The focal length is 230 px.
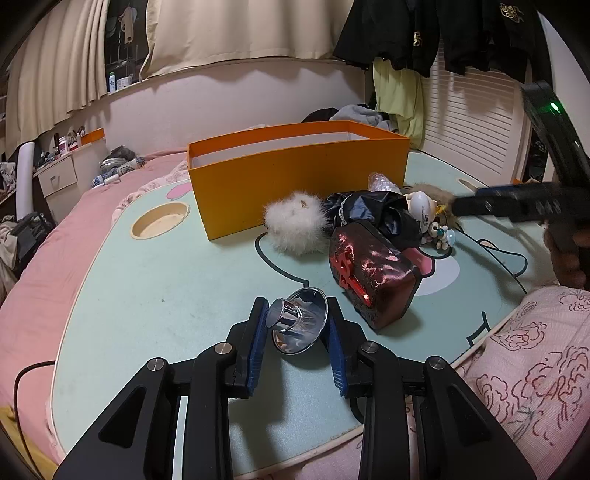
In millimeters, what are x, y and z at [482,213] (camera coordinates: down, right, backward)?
(-26, 144, -128)

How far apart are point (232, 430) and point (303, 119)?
1578 millimetres

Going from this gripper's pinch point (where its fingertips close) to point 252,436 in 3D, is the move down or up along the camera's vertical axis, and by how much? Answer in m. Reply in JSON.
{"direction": "down", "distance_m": 0.049}

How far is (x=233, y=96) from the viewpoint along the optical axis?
3.810 ft

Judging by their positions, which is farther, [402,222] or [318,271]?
[318,271]

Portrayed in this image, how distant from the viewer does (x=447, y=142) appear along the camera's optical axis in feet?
2.520

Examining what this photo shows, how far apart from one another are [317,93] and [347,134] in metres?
1.256

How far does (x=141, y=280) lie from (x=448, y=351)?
0.734 feet

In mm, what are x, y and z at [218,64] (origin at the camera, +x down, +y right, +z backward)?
(-1124, -460, -1001)

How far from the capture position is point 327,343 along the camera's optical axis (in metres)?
0.104

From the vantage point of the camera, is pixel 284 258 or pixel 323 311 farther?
pixel 284 258

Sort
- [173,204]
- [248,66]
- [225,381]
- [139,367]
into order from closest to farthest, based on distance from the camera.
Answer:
[225,381], [139,367], [173,204], [248,66]

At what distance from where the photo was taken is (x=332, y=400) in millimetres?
88

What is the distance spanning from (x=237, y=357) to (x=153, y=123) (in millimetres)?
1620

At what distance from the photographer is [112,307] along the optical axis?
130 mm

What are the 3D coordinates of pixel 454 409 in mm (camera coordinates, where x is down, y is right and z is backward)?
(52, 51, -44)

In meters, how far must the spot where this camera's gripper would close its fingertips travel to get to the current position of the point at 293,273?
0.031

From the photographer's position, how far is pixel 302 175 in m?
0.190

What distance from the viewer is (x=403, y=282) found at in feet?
0.315

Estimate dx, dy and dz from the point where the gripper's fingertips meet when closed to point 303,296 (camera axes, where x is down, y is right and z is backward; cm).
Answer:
(-0.9, 0.5, 1.3)

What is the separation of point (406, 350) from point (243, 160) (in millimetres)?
168

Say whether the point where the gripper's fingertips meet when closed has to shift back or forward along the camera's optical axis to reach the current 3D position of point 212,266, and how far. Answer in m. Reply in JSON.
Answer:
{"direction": "forward", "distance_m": 0.035}

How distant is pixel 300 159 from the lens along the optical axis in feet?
0.589

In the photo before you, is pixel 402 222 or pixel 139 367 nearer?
pixel 139 367

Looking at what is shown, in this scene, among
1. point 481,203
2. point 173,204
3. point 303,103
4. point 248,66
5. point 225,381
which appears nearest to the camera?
point 225,381

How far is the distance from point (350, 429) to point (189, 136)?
5.216 feet

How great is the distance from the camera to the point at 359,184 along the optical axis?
8.81 inches
